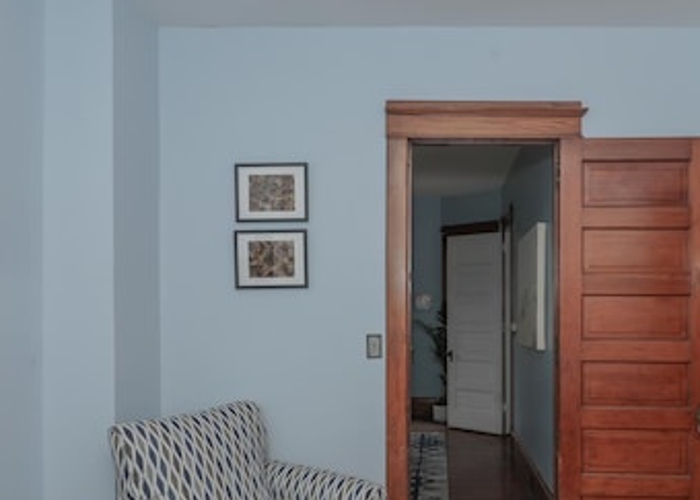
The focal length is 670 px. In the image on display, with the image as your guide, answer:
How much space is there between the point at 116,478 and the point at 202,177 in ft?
4.87

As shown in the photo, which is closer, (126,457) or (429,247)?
(126,457)

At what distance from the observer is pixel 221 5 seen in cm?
331

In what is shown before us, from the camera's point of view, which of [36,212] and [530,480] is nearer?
[36,212]

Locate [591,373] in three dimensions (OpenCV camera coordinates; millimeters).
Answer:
(1194, 608, 3138)

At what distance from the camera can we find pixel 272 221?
3.46 m

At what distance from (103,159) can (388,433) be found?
1.78 m

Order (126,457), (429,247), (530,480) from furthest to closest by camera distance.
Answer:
1. (429,247)
2. (530,480)
3. (126,457)

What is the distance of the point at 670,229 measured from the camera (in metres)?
3.14

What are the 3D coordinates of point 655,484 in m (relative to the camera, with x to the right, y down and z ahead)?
(1.50, 1.15, 3.02)

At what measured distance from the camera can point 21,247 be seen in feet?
9.64

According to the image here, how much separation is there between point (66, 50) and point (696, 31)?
9.56ft

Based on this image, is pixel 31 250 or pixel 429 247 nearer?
pixel 31 250

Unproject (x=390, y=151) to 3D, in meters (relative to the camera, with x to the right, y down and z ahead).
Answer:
(0.22, -0.48, 3.41)

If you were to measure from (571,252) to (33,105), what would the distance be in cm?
245

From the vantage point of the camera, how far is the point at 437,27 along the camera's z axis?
3438 mm

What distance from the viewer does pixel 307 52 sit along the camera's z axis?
3.52m

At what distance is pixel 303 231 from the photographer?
3430 mm

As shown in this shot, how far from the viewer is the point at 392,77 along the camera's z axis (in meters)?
3.45

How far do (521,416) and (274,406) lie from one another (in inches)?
125

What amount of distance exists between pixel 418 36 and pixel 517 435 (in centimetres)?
398

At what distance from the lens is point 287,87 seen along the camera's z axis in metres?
3.52

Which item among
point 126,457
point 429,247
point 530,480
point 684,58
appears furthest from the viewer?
point 429,247
